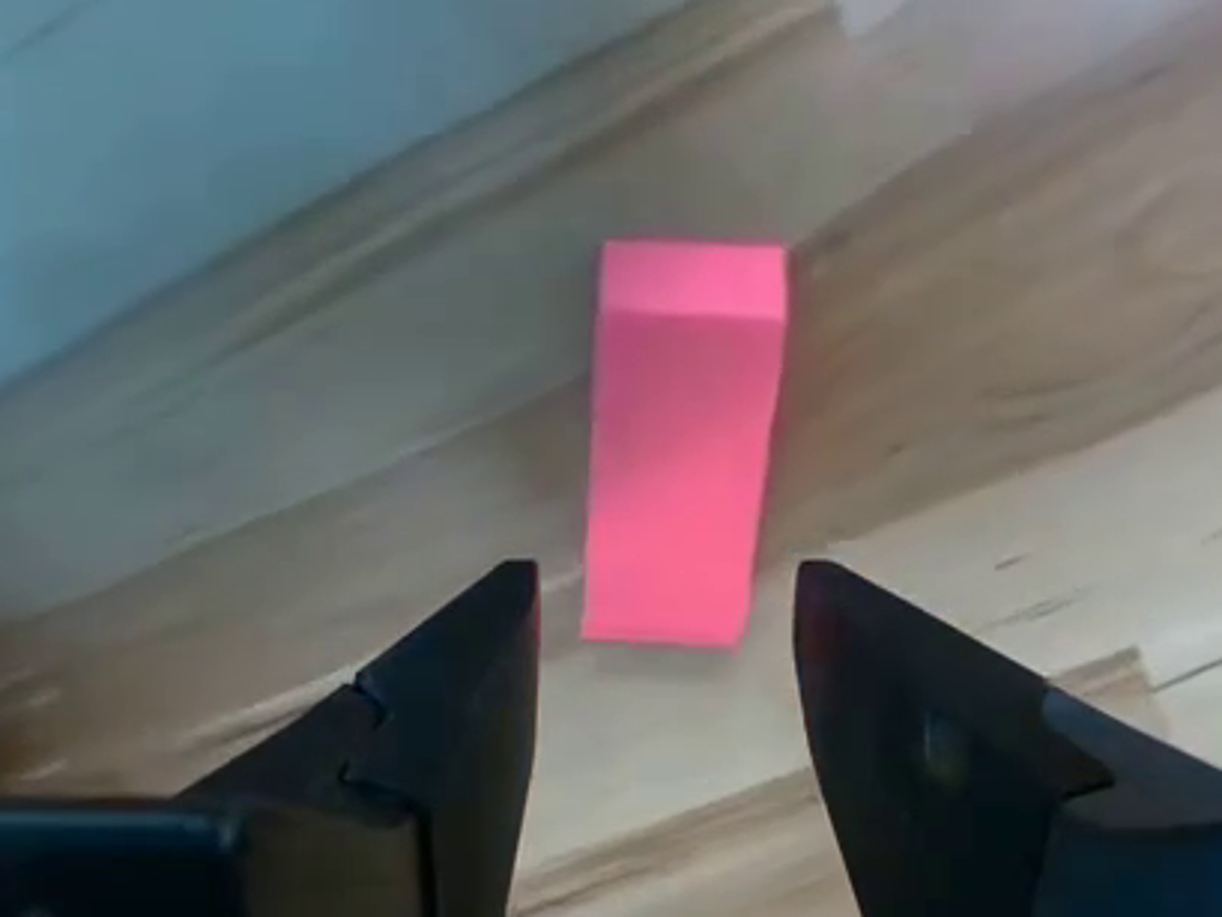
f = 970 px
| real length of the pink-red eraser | 5.2 cm |
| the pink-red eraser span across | 2.1 cm |
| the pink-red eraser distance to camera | 11.5 cm |
